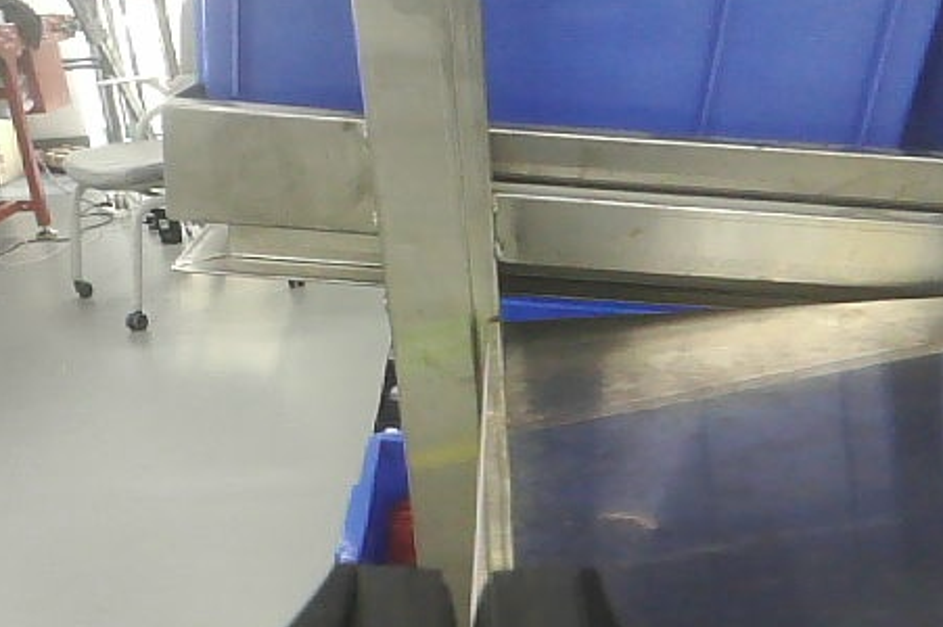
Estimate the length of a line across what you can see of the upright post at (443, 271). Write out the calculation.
Physical span ≈ 6.1 cm
Edge pixels: (385, 276), (494, 268)
Span in pixels = √((494 - 385)² + (276 - 268)²) = 109 px
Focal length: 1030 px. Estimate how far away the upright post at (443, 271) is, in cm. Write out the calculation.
Distance = focal length · physical span / span in pixels = 1030 · 6.1 / 109 = 57.6 cm
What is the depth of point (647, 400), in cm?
48.5
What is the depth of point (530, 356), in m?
0.53
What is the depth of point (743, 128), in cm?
64.6
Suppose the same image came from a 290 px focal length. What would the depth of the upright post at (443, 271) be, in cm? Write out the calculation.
Distance = focal length · physical span / span in pixels = 290 · 6.1 / 109 = 16.2 cm
